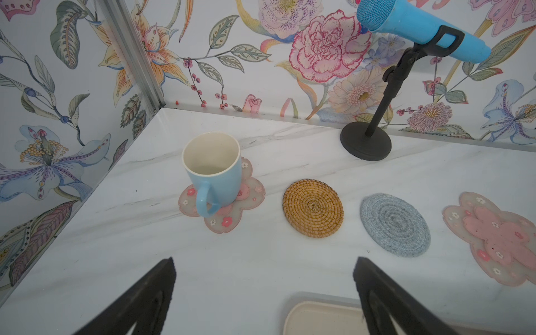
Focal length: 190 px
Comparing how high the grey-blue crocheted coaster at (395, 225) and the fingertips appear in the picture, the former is higher.
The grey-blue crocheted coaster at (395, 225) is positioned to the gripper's right.
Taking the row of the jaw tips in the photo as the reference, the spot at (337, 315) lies below it.
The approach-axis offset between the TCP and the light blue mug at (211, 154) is 23.0 cm.
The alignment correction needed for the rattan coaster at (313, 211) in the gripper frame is 8.8 cm right and 13.1 cm down.
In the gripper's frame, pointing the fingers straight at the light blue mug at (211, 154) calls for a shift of 8.7 cm left and 4.2 cm down.
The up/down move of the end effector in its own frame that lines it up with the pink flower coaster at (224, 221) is 13.8 cm down.
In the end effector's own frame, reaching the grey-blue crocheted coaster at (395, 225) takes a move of 22.4 cm right, 14.3 cm down and 17.7 cm forward.
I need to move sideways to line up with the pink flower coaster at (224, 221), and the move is 6.6 cm left.
